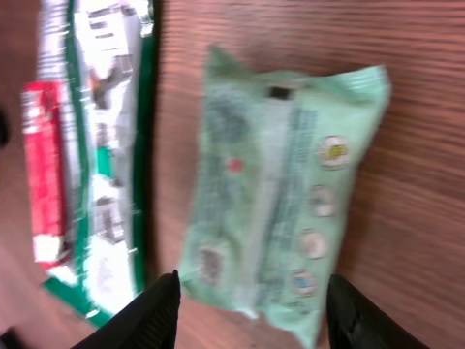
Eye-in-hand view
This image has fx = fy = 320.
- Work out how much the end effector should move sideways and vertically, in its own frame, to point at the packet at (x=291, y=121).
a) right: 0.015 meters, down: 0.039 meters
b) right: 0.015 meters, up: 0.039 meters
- b
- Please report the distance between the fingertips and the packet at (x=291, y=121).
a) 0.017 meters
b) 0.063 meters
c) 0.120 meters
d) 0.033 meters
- b
